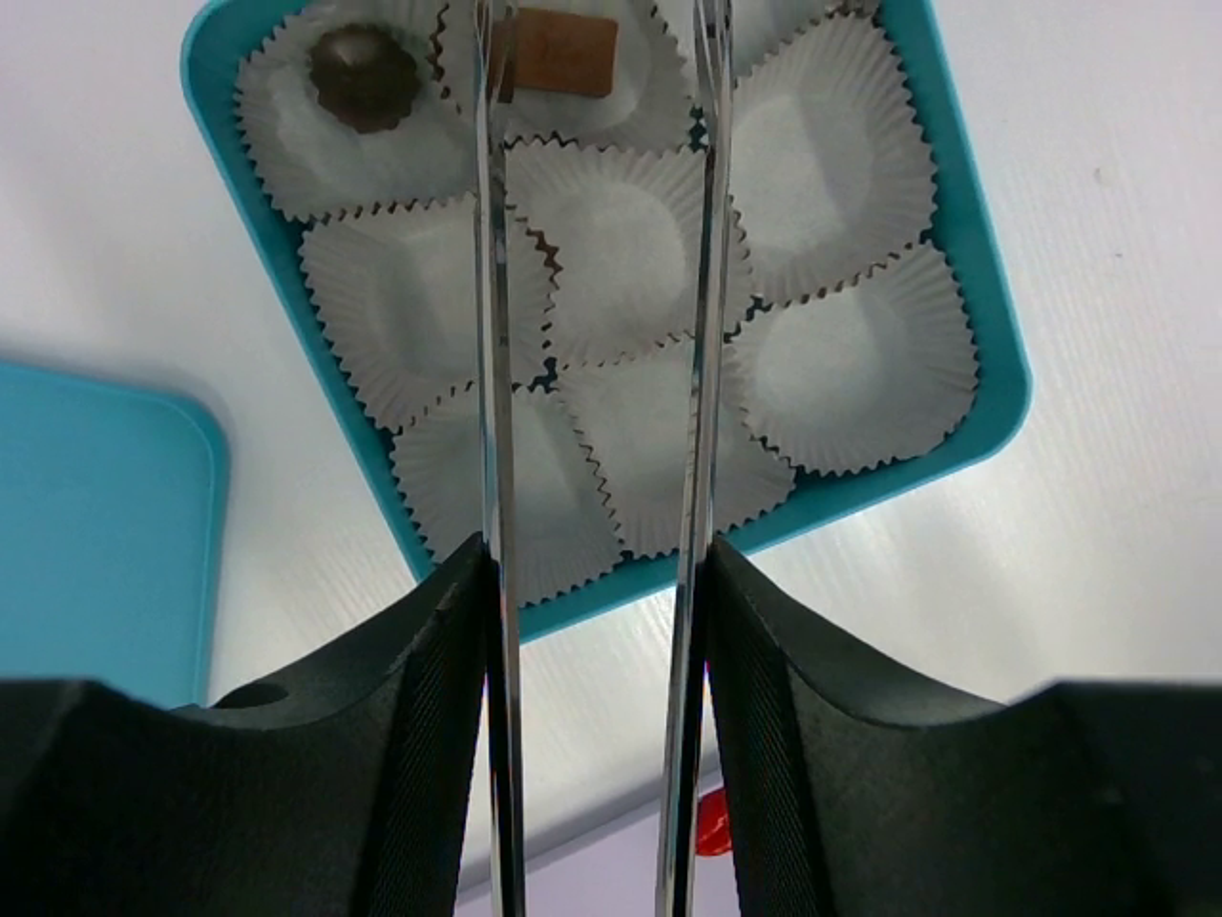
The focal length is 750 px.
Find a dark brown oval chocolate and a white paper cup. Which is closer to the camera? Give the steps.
Dark brown oval chocolate: pixel (363, 75), depth ≈ 20.8 cm
White paper cup: pixel (860, 377), depth ≈ 25.6 cm
Compare the depths: 20.8 < 25.6
Closer: dark brown oval chocolate
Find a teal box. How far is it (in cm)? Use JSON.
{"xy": [205, 58], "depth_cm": 18.4}
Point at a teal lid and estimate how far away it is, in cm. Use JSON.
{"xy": [111, 469], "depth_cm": 25.3}
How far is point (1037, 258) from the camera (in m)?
0.258
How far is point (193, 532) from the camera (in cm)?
25.9
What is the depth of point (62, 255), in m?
0.239
